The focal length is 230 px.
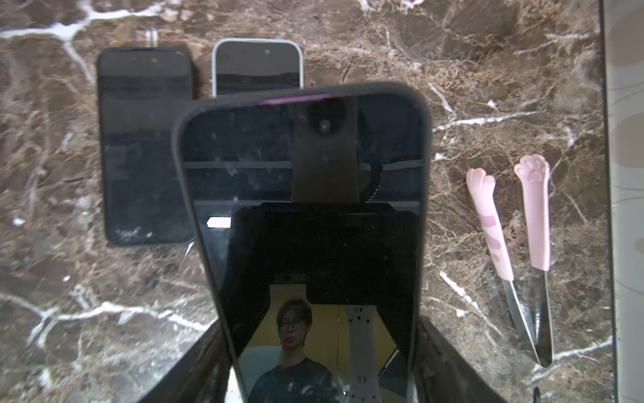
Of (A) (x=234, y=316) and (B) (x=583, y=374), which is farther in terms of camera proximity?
(B) (x=583, y=374)

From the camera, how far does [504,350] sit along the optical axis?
216 mm

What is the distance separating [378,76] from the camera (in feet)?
0.679

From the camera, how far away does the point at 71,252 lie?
0.187 meters

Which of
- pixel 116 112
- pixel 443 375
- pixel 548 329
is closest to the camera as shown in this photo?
pixel 443 375

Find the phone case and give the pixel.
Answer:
(423,146)

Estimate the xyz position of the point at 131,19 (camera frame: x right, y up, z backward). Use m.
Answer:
(-0.162, 0.145, -0.191)

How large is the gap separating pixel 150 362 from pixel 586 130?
0.453 m

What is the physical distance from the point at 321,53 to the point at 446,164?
0.150 m

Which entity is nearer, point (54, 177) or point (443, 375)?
point (443, 375)

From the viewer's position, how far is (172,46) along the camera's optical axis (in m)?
0.194

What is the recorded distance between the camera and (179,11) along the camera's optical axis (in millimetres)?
194

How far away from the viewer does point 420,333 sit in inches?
3.23

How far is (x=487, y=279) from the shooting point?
215 mm

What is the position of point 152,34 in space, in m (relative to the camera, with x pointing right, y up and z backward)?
(-0.145, 0.134, -0.193)

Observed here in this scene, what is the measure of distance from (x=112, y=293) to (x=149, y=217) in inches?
2.73

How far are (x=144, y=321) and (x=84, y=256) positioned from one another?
0.070 m

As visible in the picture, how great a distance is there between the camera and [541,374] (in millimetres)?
219
